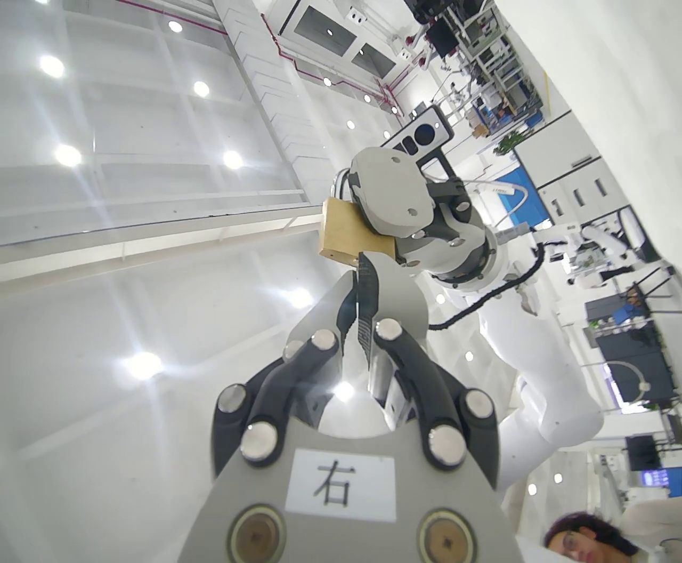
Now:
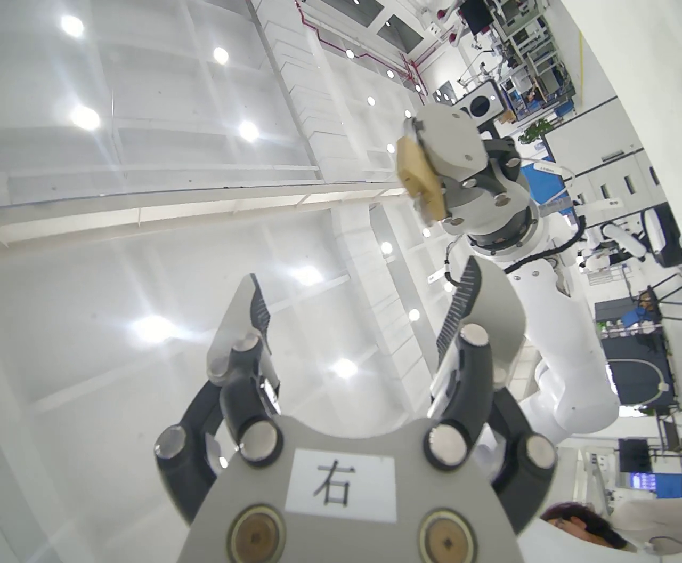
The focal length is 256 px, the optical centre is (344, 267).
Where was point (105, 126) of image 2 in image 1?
[87, 162]
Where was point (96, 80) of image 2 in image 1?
[78, 118]
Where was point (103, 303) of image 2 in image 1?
[88, 342]
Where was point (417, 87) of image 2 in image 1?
[394, 109]
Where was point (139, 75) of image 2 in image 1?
[120, 112]
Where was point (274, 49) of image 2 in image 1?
[253, 81]
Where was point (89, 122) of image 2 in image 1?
[71, 159]
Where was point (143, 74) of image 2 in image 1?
[124, 111]
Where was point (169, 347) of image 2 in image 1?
[158, 384]
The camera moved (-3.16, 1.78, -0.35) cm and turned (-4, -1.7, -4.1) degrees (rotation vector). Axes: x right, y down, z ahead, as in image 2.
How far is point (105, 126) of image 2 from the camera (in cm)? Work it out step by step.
Same point in image 1: (87, 162)
Lens distortion: too large to triangulate
Depth ≈ 240.1 cm
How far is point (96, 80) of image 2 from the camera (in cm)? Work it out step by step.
Same point in image 1: (78, 118)
Lens distortion: too large to triangulate
Depth ≈ 241.3 cm
